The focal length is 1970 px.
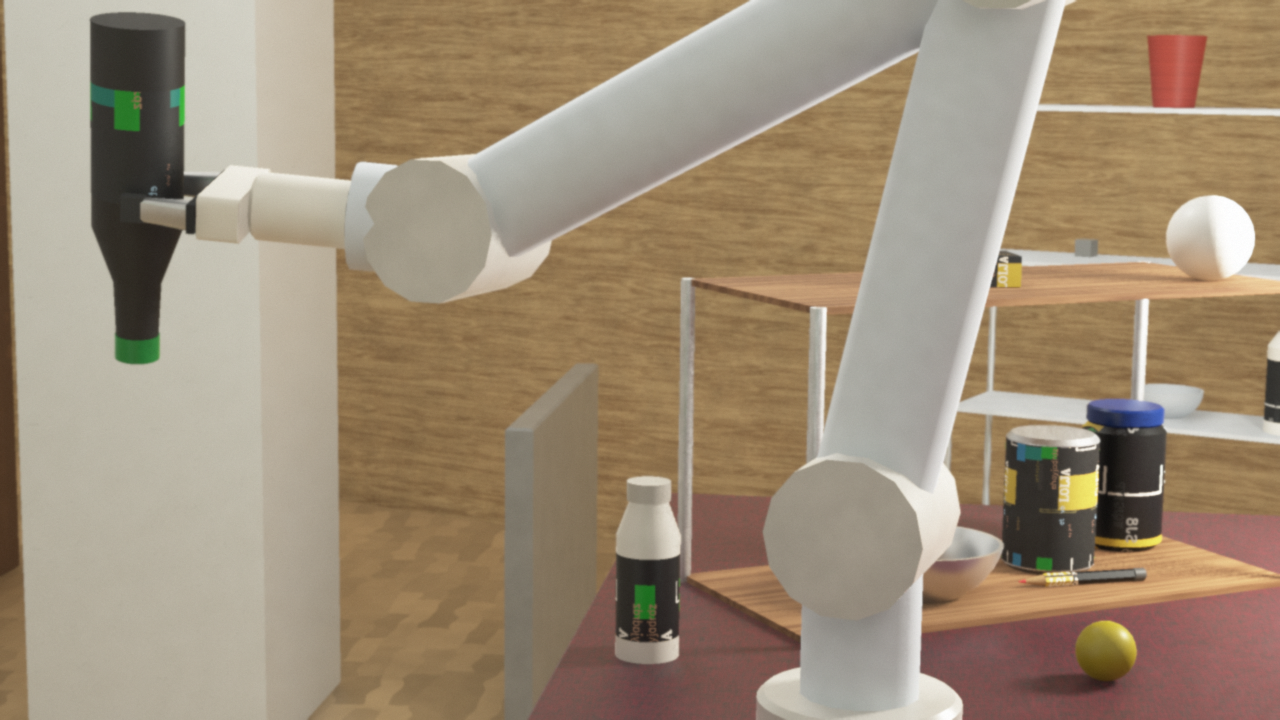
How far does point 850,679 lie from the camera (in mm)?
1137

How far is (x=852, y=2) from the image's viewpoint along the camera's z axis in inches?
43.27

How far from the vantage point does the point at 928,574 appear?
1.450 m

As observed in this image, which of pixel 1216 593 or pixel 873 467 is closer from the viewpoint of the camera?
pixel 873 467

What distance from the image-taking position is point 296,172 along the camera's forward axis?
10.087 feet

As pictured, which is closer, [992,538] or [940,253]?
[940,253]

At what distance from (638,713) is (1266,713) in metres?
0.400

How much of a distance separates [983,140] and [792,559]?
259 millimetres

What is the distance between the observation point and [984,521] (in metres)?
1.781

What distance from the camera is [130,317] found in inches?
52.02

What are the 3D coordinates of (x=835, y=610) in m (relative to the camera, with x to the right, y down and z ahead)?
(0.111, 0.142, 1.118)

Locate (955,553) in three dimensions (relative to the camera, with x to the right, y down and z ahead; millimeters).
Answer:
(248, 152, 1545)

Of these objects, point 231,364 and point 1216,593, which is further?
point 231,364

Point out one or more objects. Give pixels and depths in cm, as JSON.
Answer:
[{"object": "ball", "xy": [1105, 651], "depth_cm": 129.6}, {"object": "bottle", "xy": [647, 575], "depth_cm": 133.2}]

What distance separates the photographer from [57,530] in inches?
118.17

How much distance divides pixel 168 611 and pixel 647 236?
166.7 centimetres

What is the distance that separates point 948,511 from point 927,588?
310mm

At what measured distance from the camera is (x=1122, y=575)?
1.548 metres
